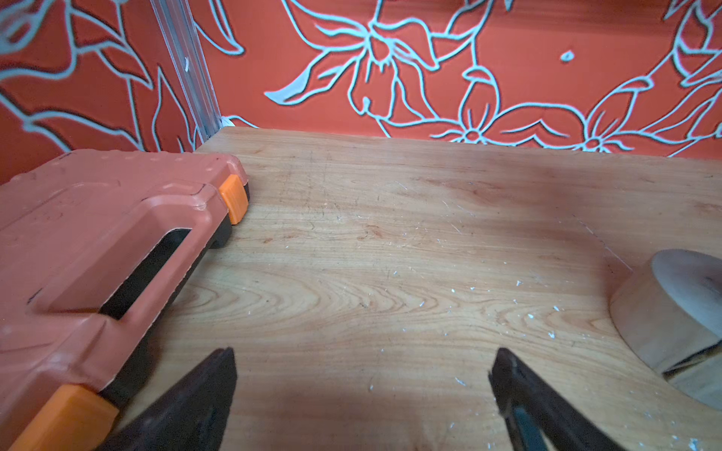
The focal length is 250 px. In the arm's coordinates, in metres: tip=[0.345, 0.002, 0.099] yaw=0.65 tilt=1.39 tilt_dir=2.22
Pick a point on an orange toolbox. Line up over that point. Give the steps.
Orange toolbox: at (111, 221)
Going straight down, the gripper lands at: (360, 436)
Gap right in the image ≈ -0.191 m
Gap up in the image ≈ 0.105 m
Image right, in the arm's axes = (cos(yaw), sin(yaw)) = (cos(0.65), sin(0.65)) = (0.796, 0.605)
Image up, in the arm's axes = (-sin(yaw), cos(yaw)) = (-0.605, 0.796)
Move = gap right * image right + gap up * image up = -0.191 * (0.796, 0.605) + 0.105 * (-0.605, 0.796) = (-0.216, -0.032) m
New position = tip + move = (0.345, 0.002) + (-0.216, -0.032) = (0.129, -0.030) m
Distance to move = sqrt((-0.216)^2 + (-0.032)^2) = 0.218 m
Lined up already (within 0.02 m)? 0.218 >= 0.02, so no
